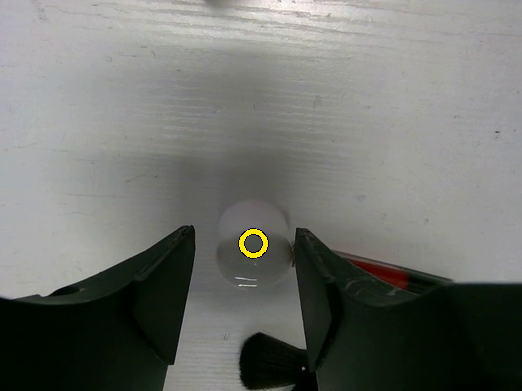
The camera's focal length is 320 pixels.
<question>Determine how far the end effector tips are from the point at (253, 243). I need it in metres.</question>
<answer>0.007 m</answer>
